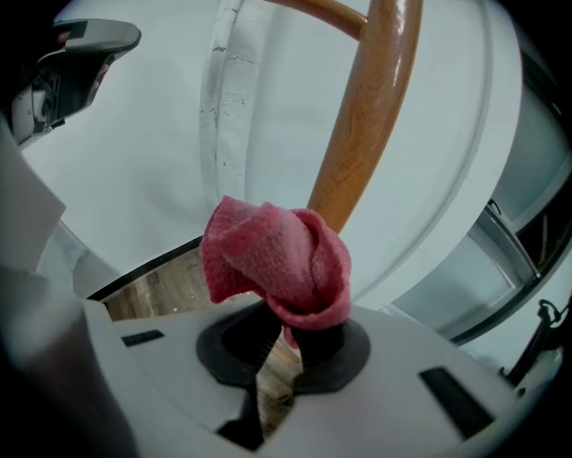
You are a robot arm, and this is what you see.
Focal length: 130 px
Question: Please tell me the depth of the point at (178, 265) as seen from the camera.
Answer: Maybe 85.2 centimeters.

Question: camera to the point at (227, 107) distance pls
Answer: Estimated at 25.5 centimeters.

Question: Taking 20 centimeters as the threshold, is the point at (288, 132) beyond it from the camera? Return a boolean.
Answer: True

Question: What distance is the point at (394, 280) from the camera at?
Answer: About 39.5 centimeters.

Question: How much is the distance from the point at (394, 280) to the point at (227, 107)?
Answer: About 74.5 centimeters, straight-line.

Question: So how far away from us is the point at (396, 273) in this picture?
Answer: The point at (396, 273) sits about 38.1 centimeters away.

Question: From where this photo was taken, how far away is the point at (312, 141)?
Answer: It's roughly 38.4 centimeters from the lens.

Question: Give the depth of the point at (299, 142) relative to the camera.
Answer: Roughly 40.9 centimeters from the viewpoint.

